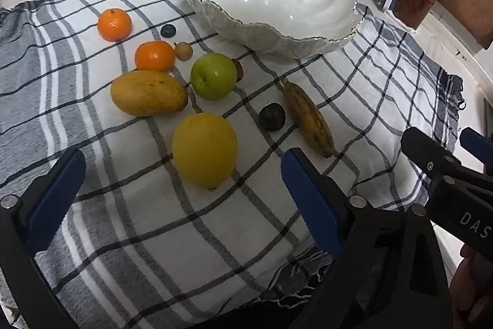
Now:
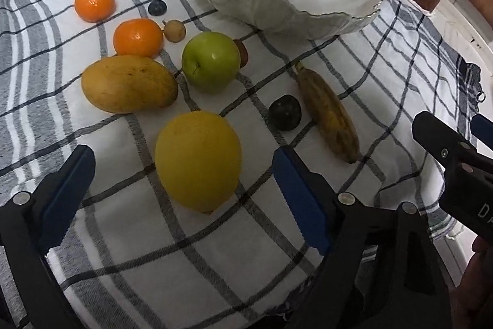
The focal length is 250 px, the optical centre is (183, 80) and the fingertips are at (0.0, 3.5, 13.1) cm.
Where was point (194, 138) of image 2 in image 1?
[203, 133]
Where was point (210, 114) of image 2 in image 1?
[215, 116]
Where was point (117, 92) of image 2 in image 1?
[141, 99]
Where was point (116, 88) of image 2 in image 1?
[140, 96]
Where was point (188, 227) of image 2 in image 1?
[196, 204]
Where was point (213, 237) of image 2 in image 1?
[216, 212]
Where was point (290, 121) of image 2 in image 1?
[276, 123]
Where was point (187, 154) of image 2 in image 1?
[198, 143]
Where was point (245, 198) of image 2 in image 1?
[240, 182]
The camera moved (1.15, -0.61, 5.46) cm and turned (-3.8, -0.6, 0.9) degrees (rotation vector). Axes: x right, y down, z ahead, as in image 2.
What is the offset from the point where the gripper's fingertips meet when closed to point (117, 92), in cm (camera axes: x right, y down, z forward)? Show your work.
Match in image 1: (141, 99)
Lens distortion: small
With the camera's turn undone = (141, 99) rotated by (3.8, 0.6, -0.9) degrees = (144, 83)
Disparity in x = 144 - 117 = 27 px
Pixels from centre = 144 - 183 = -39 px
Depth = (focal length * move right - pixels from centre * move ahead) / disparity = (250 * 1.15 - (-39) * 5.46) / 27 = (287.5 - (-212.94)) / 27 = 500.44 / 27 = 18.5 cm
Right of the camera ≈ -5.1 cm
Down from the camera ≈ 1.0 cm
From the fingertips = (right, down, depth) - fingertips = (-5.1, 1.0, 18.5) - (0.0, 3.5, 13.1) = (-5.1, -2.5, 5.4) cm
Is that point where the fingertips would close? no
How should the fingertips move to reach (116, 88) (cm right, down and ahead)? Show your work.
Match in image 1: (140, 96)
Lens distortion: small
With the camera's turn undone = (140, 96) rotated by (3.8, 0.6, -0.9) degrees = (143, 80)
Disparity in x = 143 - 116 = 27 px
Pixels from centre = 143 - 183 = -40 px
Depth = (focal length * move right - pixels from centre * move ahead) / disparity = (250 * 1.15 - (-40) * 5.46) / 27 = (287.5 - (-218.4)) / 27 = 505.9 / 27 = 18.7 cm
Right of the camera ≈ -5.2 cm
Down from the camera ≈ 0.6 cm
From the fingertips = (right, down, depth) - fingertips = (-5.2, 0.6, 18.7) - (0.0, 3.5, 13.1) = (-5.2, -2.9, 5.6) cm
Is that point where the fingertips would close? no
